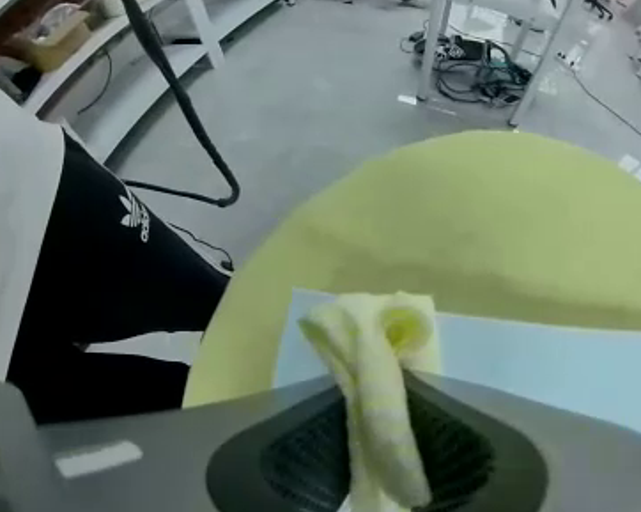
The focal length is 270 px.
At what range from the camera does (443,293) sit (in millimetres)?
175

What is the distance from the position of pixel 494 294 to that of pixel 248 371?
182 millimetres

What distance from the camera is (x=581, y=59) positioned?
1.17 metres

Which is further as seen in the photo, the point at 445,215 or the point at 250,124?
the point at 250,124

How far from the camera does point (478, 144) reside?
0.21 m

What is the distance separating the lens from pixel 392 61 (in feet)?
4.26

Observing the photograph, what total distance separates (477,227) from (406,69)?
4.989 ft

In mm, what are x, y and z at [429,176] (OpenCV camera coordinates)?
(89, -67, 204)

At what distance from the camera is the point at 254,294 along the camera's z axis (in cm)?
19.5

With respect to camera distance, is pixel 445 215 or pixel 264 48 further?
pixel 264 48

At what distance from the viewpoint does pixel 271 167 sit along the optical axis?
114.1 centimetres

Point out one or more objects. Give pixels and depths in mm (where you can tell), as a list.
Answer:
- table [533,229]: 174 mm
- cloth [388,323]

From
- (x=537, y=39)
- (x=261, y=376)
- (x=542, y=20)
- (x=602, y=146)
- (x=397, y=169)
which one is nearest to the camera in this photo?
(x=261, y=376)

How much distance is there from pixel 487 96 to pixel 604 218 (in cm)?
135.6

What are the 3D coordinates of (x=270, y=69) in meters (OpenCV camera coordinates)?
(-0.342, -1.084, 1.411)

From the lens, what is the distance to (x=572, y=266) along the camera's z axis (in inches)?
6.22

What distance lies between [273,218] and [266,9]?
2050mm

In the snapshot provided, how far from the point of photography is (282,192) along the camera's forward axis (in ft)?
3.58
